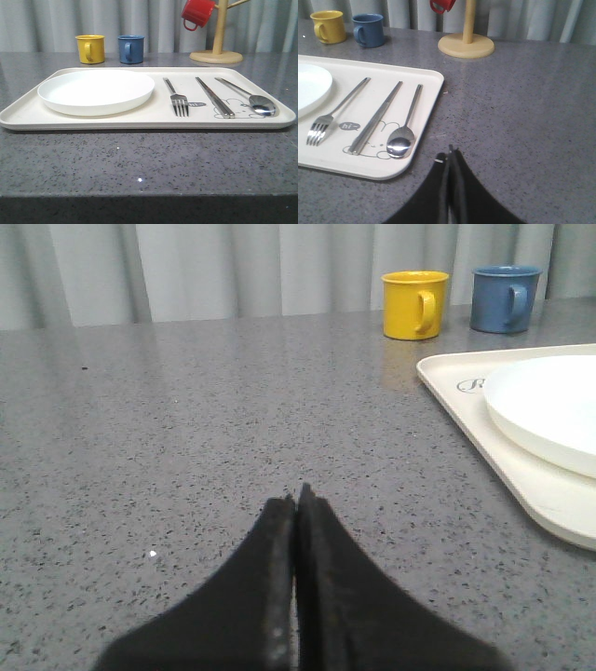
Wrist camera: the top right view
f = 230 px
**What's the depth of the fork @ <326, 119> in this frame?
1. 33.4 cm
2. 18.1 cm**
1.

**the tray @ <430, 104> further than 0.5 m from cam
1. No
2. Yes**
1.

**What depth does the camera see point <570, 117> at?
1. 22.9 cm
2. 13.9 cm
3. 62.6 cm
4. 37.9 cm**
4.

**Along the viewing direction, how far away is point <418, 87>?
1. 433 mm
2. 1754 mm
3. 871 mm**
1.

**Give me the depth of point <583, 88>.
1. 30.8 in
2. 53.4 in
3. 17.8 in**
3.

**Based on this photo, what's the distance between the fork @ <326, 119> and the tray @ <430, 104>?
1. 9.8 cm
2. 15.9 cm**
2.

